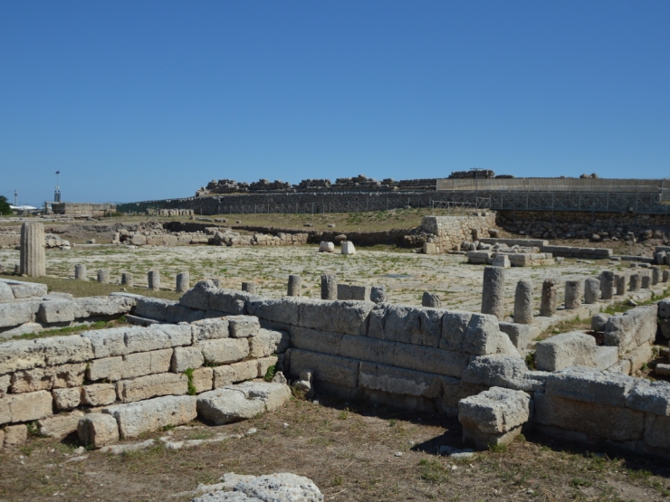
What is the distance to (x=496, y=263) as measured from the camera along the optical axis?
27133 millimetres

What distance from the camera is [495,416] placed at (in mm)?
7014

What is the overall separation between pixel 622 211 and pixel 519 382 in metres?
35.6

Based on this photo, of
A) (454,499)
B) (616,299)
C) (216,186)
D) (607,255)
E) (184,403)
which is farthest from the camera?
(216,186)

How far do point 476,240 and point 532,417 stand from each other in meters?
31.2

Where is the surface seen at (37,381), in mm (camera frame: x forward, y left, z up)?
(8064, 3516, -1545)

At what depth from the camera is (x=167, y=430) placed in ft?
26.6

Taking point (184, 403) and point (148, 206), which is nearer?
point (184, 403)

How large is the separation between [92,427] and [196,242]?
32.0m

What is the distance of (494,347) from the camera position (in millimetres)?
8447

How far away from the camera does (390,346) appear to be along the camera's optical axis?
9.17 meters

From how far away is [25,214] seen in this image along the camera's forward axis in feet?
197

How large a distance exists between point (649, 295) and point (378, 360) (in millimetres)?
12119

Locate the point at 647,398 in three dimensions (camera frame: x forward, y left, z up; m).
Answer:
(6.85, -3.24, -1.53)

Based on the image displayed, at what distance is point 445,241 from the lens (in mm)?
35420

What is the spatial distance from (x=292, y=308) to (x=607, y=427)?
4.96 metres

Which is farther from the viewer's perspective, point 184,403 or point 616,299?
point 616,299

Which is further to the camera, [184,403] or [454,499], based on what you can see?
[184,403]

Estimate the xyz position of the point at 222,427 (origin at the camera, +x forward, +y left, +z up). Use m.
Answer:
(8.25, 1.38, -2.16)

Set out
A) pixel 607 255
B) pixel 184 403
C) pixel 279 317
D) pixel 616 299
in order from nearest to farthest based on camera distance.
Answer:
pixel 184 403 → pixel 279 317 → pixel 616 299 → pixel 607 255

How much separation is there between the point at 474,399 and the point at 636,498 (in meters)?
1.98

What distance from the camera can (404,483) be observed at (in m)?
6.31

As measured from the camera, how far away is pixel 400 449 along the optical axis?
7.35m
